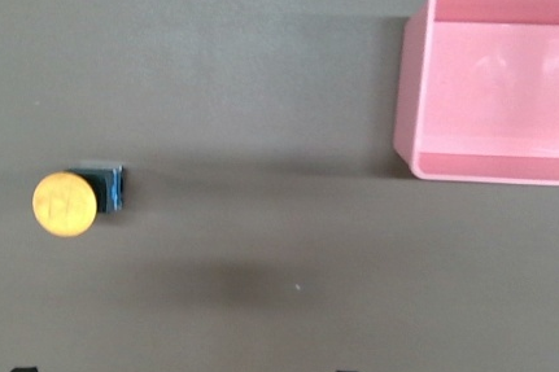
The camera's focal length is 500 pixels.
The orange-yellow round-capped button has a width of 3.8 centimetres.
